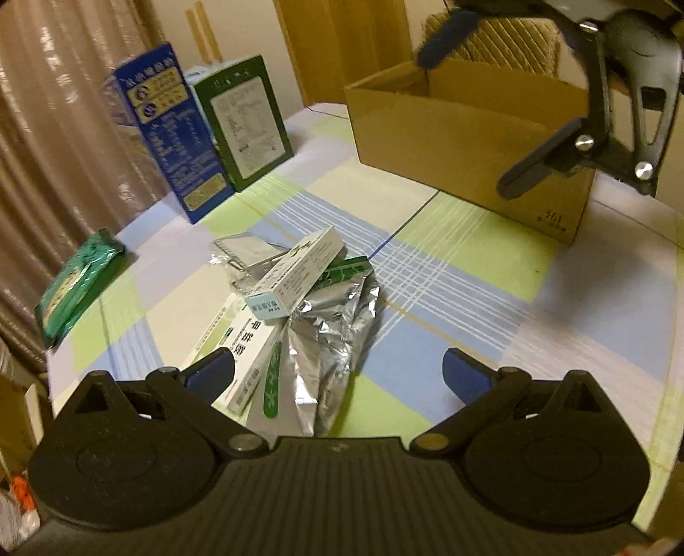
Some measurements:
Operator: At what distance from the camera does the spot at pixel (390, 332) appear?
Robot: Its depth is about 282 millimeters.
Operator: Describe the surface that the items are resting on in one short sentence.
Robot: They are on a table with a pastel checked covering.
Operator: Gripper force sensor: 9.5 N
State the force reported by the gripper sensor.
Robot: 9.5 N
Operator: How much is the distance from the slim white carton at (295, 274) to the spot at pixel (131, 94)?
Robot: Looks like 332 millimeters.
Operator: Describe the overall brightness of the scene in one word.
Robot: Bright
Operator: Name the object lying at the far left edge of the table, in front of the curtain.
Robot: It is a shiny green packet.
